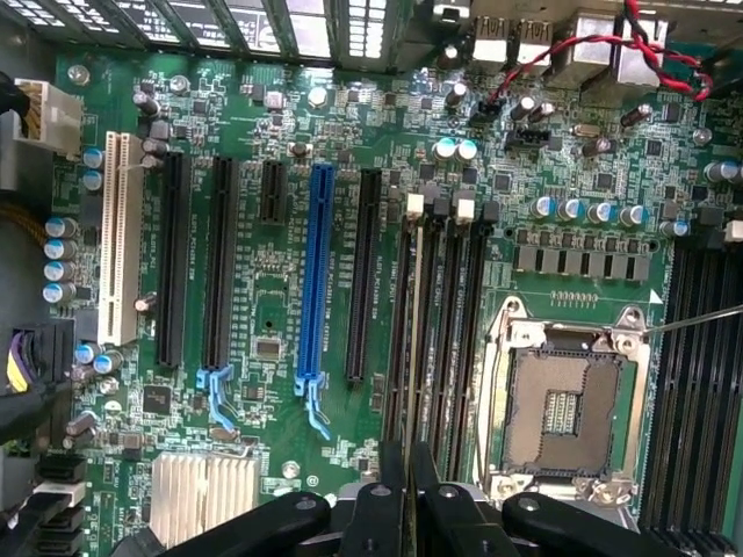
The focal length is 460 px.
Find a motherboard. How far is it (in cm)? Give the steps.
Position in the image: (314, 266)
Opposite edges: (50, 301), (644, 331)
Size in pixels = √((644 − 50)² + (331 − 301)²) = 595 px
True size ≈ 26.3 cm
Distance = focal length × true size ÷ size in pixels = 460 × 26.3 ÷ 595 = 20.3 cm
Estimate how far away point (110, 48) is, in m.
0.193
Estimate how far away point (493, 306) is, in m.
0.208
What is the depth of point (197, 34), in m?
0.180
